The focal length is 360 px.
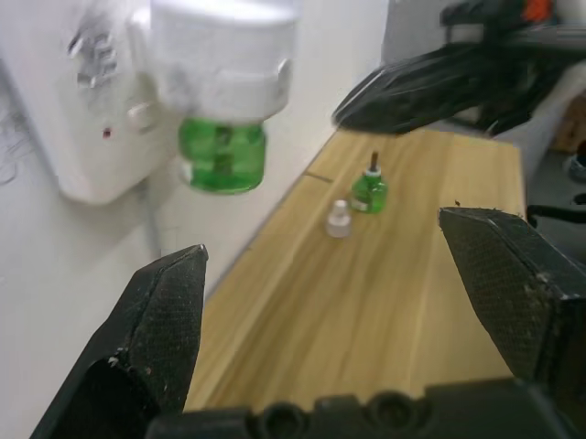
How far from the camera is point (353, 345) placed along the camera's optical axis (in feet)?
0.98

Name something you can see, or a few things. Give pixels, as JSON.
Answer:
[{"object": "small clear cap", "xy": [341, 220]}]

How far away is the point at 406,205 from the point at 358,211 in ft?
0.22

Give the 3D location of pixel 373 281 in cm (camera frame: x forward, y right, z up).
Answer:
(35.5, 7.6, -6.0)

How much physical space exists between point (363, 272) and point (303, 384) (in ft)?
0.44

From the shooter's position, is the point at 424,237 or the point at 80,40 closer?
the point at 80,40

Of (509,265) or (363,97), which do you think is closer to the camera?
(509,265)

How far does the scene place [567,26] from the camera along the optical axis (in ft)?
0.50

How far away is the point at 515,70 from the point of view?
6.15 inches

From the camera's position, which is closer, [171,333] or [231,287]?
[171,333]

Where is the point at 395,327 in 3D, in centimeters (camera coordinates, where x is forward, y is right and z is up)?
(31.4, 8.6, -9.5)

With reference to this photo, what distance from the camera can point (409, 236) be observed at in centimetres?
41.4

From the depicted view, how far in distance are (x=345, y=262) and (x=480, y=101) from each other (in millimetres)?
233

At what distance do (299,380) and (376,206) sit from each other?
237mm

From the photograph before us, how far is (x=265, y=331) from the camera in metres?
0.30

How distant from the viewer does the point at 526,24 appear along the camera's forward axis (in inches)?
6.11

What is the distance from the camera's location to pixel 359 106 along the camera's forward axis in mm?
150

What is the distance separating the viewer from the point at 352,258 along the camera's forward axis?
0.38 meters
